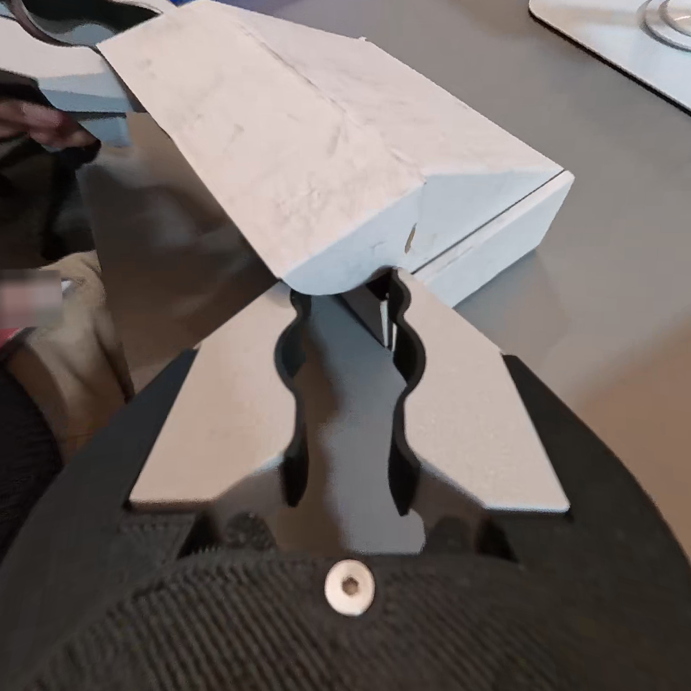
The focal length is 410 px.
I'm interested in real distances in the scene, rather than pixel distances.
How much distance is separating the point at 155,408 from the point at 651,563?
0.084 metres

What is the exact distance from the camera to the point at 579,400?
189 mm

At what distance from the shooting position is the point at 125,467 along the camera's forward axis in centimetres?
7.1

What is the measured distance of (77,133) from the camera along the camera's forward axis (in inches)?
9.15

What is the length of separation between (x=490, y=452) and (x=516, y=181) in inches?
4.97

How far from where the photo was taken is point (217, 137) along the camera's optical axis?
12.8 centimetres

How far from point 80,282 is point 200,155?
0.293 meters

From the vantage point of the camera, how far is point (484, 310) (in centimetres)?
21.1

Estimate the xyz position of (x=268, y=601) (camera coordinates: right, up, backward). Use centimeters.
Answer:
(-0.9, -3.0, -5.2)

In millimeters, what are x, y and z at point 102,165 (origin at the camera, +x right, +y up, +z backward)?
(-176, 133, -285)

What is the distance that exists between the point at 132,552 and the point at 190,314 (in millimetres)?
183

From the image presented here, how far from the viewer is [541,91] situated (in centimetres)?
27.1

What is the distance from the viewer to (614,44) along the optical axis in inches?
10.95

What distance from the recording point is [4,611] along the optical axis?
5.5cm

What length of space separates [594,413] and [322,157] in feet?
0.530

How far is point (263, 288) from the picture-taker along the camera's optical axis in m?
0.230

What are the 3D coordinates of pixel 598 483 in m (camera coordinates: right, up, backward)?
(0.041, -0.022, -0.068)

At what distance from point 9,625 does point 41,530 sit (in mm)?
12
